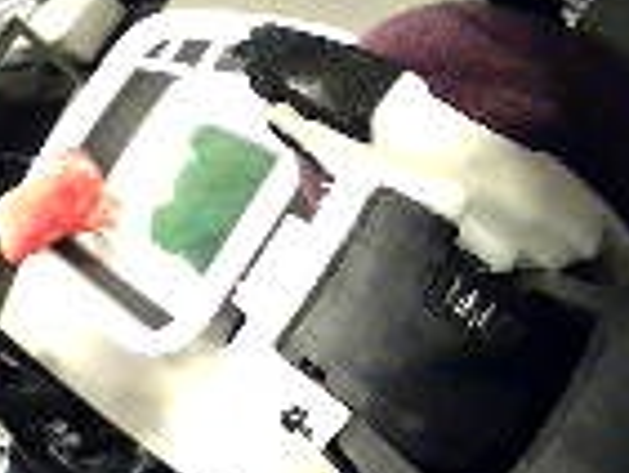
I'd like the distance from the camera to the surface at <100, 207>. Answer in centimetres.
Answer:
Roughly 34.9 centimeters.
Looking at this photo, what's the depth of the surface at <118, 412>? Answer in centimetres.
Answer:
I'd say 33.2 centimeters.
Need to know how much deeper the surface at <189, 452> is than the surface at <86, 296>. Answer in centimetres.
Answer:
Around 4.7 centimeters deeper.
